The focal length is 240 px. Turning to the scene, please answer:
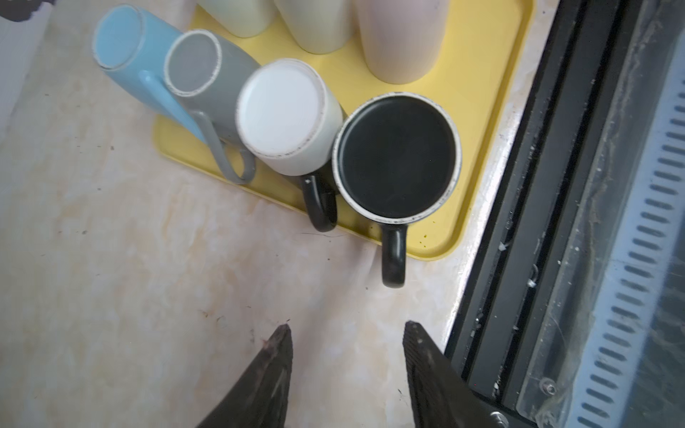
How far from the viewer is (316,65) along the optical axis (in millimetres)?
277

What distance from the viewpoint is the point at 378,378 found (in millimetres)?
232

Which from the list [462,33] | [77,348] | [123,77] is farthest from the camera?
[77,348]

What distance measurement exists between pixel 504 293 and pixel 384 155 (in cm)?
17.1

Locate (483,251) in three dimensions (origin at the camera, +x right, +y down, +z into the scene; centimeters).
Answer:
(12.9, 4.2, 22.5)

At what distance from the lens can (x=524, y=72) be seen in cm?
23.0

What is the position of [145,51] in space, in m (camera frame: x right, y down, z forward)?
(-0.172, -0.121, 0.202)

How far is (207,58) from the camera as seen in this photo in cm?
18.4

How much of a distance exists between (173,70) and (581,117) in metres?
0.35

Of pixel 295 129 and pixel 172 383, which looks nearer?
pixel 295 129

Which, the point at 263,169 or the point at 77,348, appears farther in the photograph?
the point at 77,348

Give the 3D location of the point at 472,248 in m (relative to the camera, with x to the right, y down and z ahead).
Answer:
(0.119, 0.040, 0.226)

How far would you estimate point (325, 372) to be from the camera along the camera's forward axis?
0.24 m

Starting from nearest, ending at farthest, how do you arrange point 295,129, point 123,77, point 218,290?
1. point 295,129
2. point 123,77
3. point 218,290

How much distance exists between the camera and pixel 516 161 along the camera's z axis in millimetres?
225

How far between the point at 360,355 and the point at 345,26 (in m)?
0.32

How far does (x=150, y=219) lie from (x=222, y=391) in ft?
0.70

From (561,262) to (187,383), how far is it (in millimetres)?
404

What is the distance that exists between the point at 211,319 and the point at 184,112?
0.21 m

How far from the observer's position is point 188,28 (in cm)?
32.5

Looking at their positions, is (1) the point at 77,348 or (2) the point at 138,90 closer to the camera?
(2) the point at 138,90

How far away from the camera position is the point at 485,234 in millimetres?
227

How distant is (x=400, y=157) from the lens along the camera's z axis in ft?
0.50
